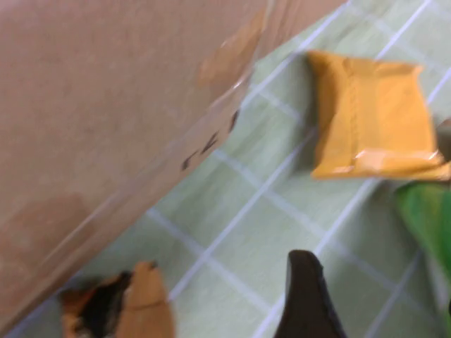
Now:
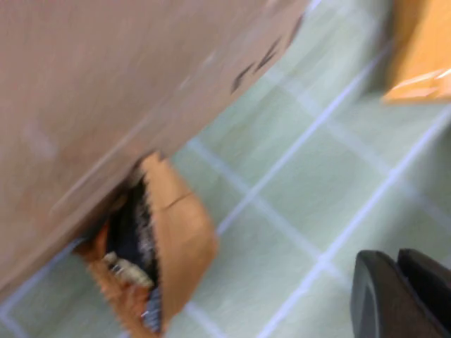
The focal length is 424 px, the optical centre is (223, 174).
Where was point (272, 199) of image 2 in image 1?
[224, 260]
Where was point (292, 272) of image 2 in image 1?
[243, 326]
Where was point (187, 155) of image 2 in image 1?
[148, 222]
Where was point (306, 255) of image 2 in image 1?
[256, 310]
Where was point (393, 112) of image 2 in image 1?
[322, 183]
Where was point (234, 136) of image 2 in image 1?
[189, 205]
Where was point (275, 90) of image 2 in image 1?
[223, 166]
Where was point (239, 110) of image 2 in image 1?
[193, 182]
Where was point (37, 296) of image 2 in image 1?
out of view
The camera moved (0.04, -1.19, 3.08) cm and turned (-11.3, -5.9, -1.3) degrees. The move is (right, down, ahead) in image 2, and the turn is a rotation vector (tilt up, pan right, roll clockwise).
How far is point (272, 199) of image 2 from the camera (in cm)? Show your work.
Match in image 1: (224, 260)
Lens distortion: small
With the camera's turn undone = (224, 260) rotated by (11.3, 5.9, 1.3) degrees = (267, 176)
Parallax in y = 176 - 199 = -23 px
Pixels from centre = 176 - 174 = 2 px
Depth = (focal length · move down - pixels from centre · move ahead) / parallax = (424 · (-1.19) - 2 · 3.08) / (-23) = (-504.56 - 6.16) / (-23) = -510.72 / (-23) = 22.2 cm
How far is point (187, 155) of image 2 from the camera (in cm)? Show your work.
Match in image 1: (148, 222)
Lens distortion: small
With the camera's turn undone = (148, 222) rotated by (11.3, 5.9, 1.3) degrees = (193, 137)
Parallax in y = 137 - 155 = -18 px
Pixels from centre = 137 - 174 = -37 px
Depth = (focal length · move down - pixels from centre · move ahead) / parallax = (424 · (-1.19) - (-37) · 3.08) / (-18) = (-504.56 - (-113.96)) / (-18) = -390.6 / (-18) = 21.7 cm
